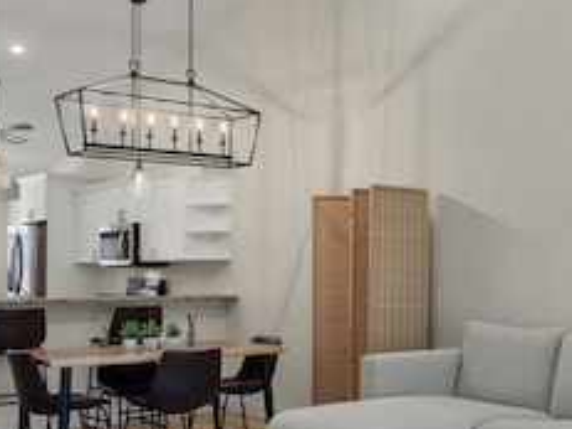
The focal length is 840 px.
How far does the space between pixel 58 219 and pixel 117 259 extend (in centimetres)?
163

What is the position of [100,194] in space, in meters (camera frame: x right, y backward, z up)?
(-2.04, -9.86, 0.20)

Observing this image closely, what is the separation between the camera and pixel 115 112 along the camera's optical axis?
18.4 ft

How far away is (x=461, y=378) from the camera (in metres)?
4.71

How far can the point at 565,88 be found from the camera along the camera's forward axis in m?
4.66

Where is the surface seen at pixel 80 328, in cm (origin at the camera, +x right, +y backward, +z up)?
(-156, -674, -90)

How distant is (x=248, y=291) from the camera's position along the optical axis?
719 cm

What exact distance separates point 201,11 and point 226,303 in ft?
8.28

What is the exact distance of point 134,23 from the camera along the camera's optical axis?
7613 millimetres

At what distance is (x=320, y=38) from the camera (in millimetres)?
6581

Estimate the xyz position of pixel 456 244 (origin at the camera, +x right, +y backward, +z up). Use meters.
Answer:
(1.11, -5.30, -0.19)

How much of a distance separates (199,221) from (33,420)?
7.17 feet

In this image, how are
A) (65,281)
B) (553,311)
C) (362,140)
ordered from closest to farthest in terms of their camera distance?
(553,311)
(362,140)
(65,281)

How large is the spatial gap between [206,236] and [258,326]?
1.15 m

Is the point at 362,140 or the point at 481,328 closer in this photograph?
the point at 481,328

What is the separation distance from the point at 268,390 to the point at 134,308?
162 centimetres

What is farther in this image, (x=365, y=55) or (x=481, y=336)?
(x=365, y=55)

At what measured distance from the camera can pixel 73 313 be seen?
6704mm

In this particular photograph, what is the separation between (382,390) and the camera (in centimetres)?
447

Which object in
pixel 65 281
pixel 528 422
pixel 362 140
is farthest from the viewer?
pixel 65 281

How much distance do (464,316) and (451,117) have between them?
1.28 metres

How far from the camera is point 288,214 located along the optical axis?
6.78m

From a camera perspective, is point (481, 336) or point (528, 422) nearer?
point (528, 422)
